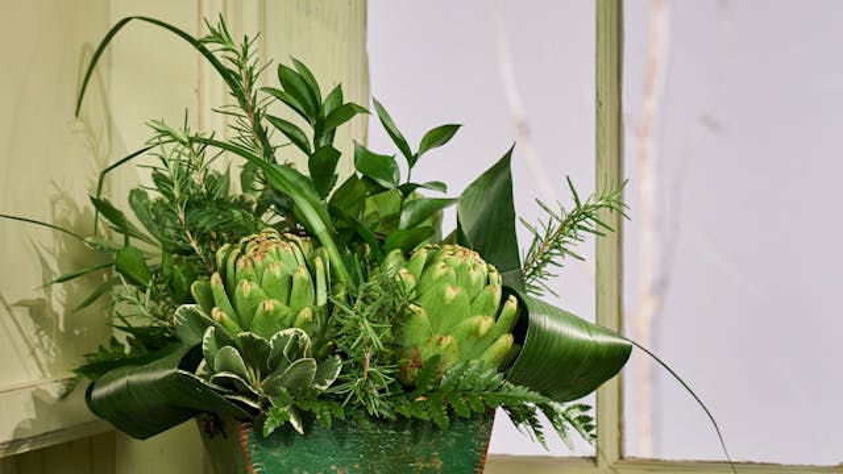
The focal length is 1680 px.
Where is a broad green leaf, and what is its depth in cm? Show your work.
Location: (156, 395)
Endpoints: (86, 398), (246, 412)
Size in the image = √((246 - 86)² + (412 - 398)²) = 161 px
Physical size ≈ 10.9 cm
Depth = focal length · physical size / size in the image = 1680 · 10.9 / 161 = 113.7 cm
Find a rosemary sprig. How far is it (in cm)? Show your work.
Location: (565, 235)
Endpoints: (524, 282), (625, 182)
Size in the image = √((625 - 524)² + (282 - 182)²) = 142 px
Physical size ≈ 10.7 cm
Depth = focal length · physical size / size in the image = 1680 · 10.7 / 142 = 126.6 cm
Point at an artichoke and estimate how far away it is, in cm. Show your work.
Location: (268, 285)
Endpoints: (192, 292), (329, 279)
Size in the image = √((329 - 192)² + (292 - 279)²) = 138 px
Physical size ≈ 9.2 cm
Depth = focal length · physical size / size in the image = 1680 · 9.2 / 138 = 112.0 cm
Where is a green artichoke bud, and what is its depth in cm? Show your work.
Location: (452, 310)
Endpoints: (419, 249), (497, 366)
Size in the image = √((497 - 419)² + (366 - 249)²) = 141 px
Physical size ≈ 9.5 cm
Depth = focal length · physical size / size in the image = 1680 · 9.5 / 141 = 113.2 cm
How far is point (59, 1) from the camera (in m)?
1.363
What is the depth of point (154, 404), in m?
1.137
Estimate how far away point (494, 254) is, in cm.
124.8
